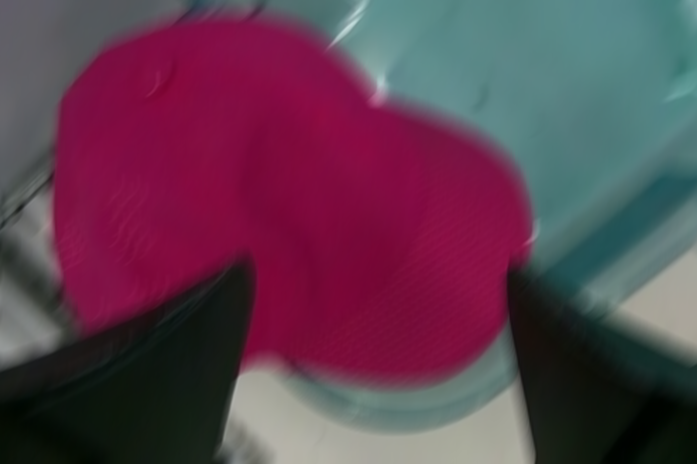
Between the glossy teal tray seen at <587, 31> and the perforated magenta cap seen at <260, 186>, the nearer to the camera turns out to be the perforated magenta cap.
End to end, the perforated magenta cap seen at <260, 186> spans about 0.23 m.
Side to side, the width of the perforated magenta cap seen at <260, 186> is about 0.16 m.
